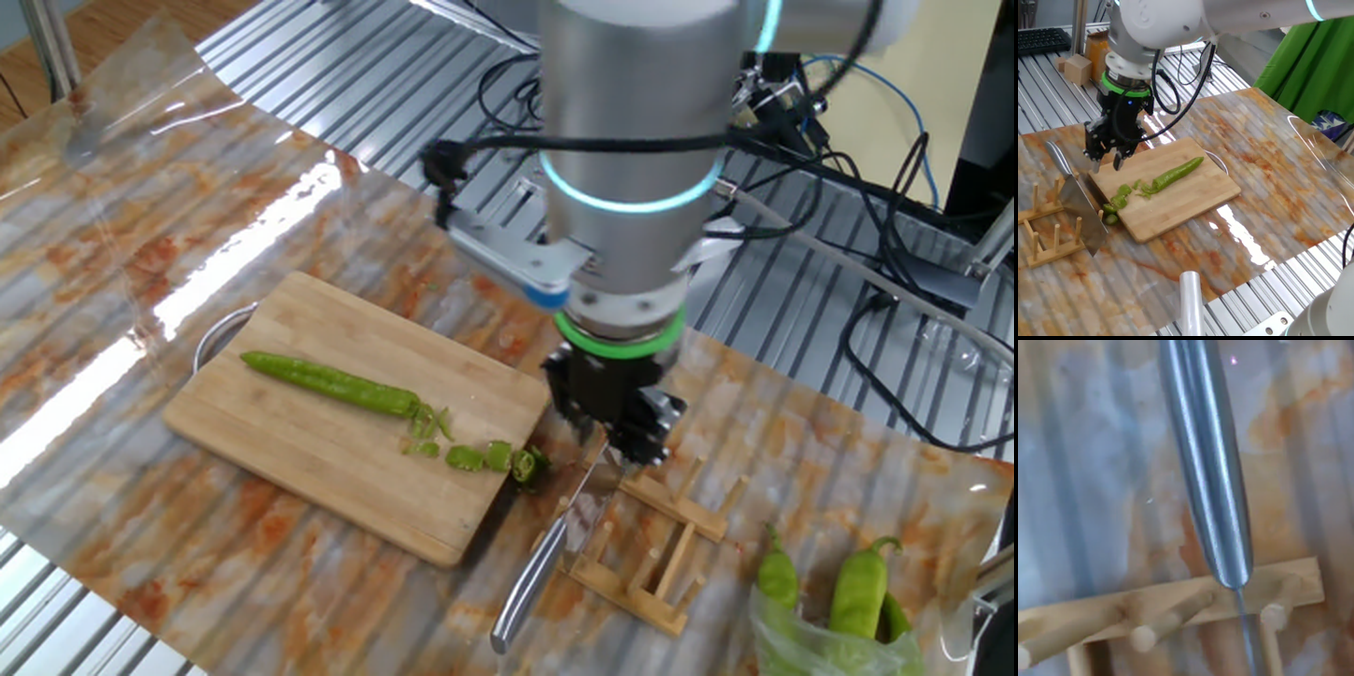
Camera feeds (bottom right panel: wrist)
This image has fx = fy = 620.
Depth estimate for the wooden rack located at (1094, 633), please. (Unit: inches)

11.2

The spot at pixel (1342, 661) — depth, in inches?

11.6

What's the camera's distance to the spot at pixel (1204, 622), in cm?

30.9

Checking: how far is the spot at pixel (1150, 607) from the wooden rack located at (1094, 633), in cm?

3.2

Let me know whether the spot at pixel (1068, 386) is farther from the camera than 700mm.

no

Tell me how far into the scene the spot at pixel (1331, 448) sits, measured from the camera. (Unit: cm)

29.8

